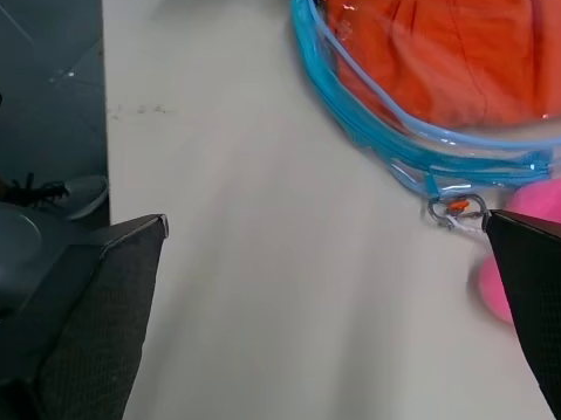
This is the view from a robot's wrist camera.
Say the depth of the surface at column 199, row 253.

23 cm.

Give me the range from the camera to the surface at column 225, row 396.

19 cm.

Guess how far the surface at column 121, row 111 is from the lens.

28 cm.

I'd like to know the distance between the surface at column 199, row 253 and the surface at column 281, row 381.

7 cm.

Guess how far the surface at column 450, row 350 is from the lens.

19 cm.

The surface at column 445, row 105 — depth?

24 cm.

Depth reading at the surface at column 506, row 163?

23 cm.

Need depth of the surface at column 281, row 381 from the camera.

19 cm.

